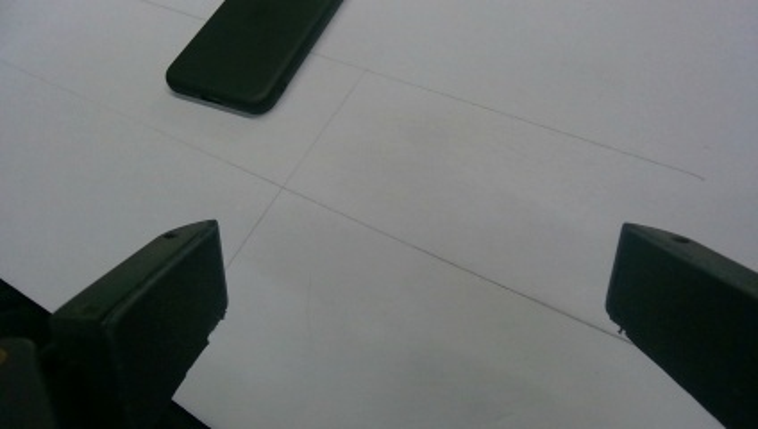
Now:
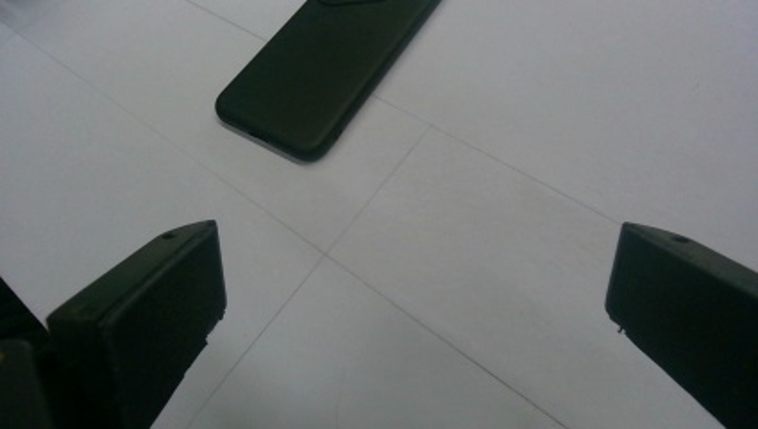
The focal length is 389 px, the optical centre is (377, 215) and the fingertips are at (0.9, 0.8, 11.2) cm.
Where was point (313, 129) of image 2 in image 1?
[260, 86]
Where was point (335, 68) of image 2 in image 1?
[273, 33]
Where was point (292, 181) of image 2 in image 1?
[245, 132]
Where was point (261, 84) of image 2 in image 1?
[207, 54]
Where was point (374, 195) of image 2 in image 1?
[321, 133]
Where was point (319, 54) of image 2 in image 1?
[257, 23]
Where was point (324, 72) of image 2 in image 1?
[264, 37]
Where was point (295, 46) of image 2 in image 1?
[235, 19]
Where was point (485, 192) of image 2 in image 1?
[420, 116]
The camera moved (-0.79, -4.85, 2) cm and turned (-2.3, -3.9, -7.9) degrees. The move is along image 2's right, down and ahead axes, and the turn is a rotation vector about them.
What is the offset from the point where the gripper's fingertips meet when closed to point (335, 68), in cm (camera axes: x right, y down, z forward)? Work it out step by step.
Same point in image 1: (273, 33)
Lens distortion: small
Corrected for the turn = (273, 33) rotated by (2.3, 3.9, 7.9) degrees = (326, 5)
Parallax in y = 5 - 68 = -63 px
Pixels from centre = 5 - 215 = -210 px
Depth = (focal length * move down - pixels from centre * move ahead) / parallax = (389 * (-4.85) - (-210) * 2) / (-63) = (-1886.65 - (-420)) / (-63) = -1466.65 / (-63) = 23.3 cm
Right of the camera = (x - centre x) * depth / focal length = (335 - 377) * 23.3 / 389 = -2.5 cm
Down from the camera = (y - centre y) * depth / focal length = (68 - 215) * 23.3 / 389 = -8.8 cm
Offset = (right, down, depth) - fingertips = (-2.5, -8.8, 23.3) - (0.9, 0.8, 11.2) = (-3.4, -9.6, 12.1) cm
Between the fingers? no
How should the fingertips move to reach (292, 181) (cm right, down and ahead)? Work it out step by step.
Same point in image 1: (245, 132)
Lens distortion: small
Corrected for the turn = (245, 132) rotated by (2.3, 3.9, 7.9) degrees = (286, 102)
Parallax in y = 102 - 181 = -79 px
Pixels from centre = 102 - 215 = -113 px
Depth = (focal length * move down - pixels from centre * move ahead) / parallax = (389 * (-4.85) - (-113) * 2) / (-79) = (-1886.65 - (-226)) / (-79) = -1660.65 / (-79) = 21.0 cm
Right of the camera = (x - centre x) * depth / focal length = (292 - 377) * 21.0 / 389 = -4.6 cm
Down from the camera = (y - centre y) * depth / focal length = (181 - 215) * 21.0 / 389 = -1.8 cm
Offset = (right, down, depth) - fingertips = (-4.6, -1.8, 21.0) - (0.9, 0.8, 11.2) = (-5.5, -2.6, 9.8) cm
Between the fingers? no
